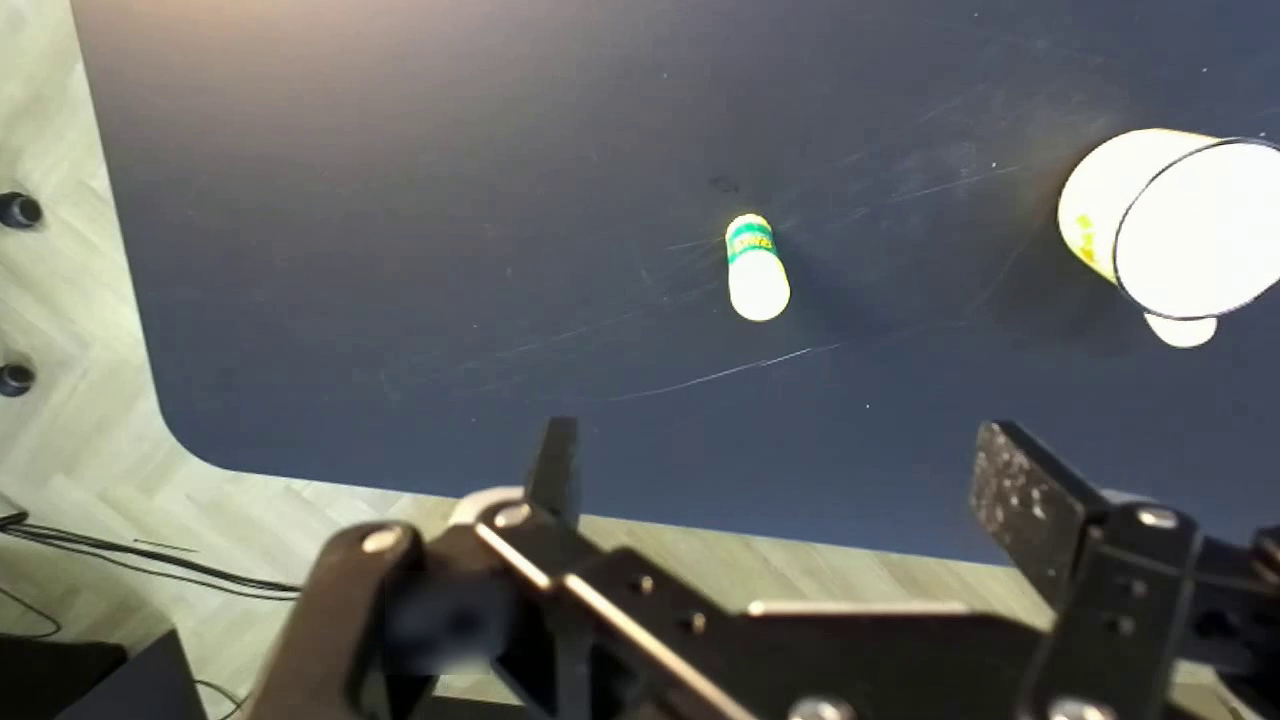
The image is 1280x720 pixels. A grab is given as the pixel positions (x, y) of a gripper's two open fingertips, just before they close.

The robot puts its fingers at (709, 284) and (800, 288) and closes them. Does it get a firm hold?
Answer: Yes

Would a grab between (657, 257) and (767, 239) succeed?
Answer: No

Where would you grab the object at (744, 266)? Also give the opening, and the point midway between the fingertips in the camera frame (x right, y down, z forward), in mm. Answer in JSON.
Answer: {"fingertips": [[711, 284], [802, 267]], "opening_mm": 51, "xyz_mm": [62, -49, 409]}

